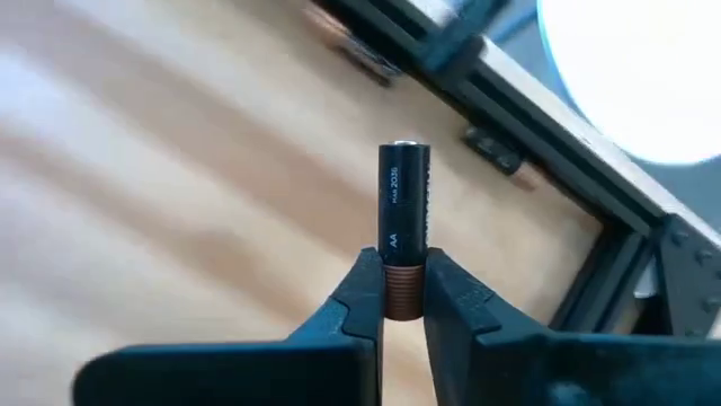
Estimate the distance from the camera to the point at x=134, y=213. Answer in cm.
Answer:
16.1
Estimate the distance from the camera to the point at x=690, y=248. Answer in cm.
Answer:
20.2
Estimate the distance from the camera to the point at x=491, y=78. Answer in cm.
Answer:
17.4
